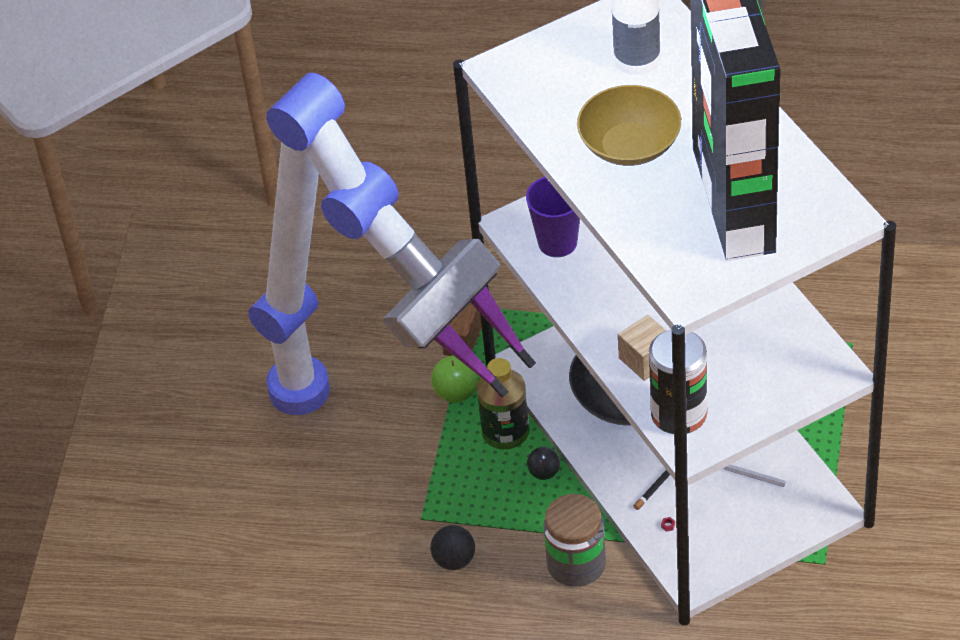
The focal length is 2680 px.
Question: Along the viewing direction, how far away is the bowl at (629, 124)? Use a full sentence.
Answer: Relative to the camera, the bowl at (629, 124) sits at a depth of 3.1 m.

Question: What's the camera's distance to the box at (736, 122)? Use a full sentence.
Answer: The box at (736, 122) is at a depth of 2.8 m.

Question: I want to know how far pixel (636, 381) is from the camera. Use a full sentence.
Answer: The camera sees pixel (636, 381) at a depth of 3.2 m.

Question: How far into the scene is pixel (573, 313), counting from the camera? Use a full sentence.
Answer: Pixel (573, 313) lies at roughly 3.2 m from the camera.

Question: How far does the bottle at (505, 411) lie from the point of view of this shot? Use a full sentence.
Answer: Relative to the camera, the bottle at (505, 411) sits at a depth of 3.4 m.

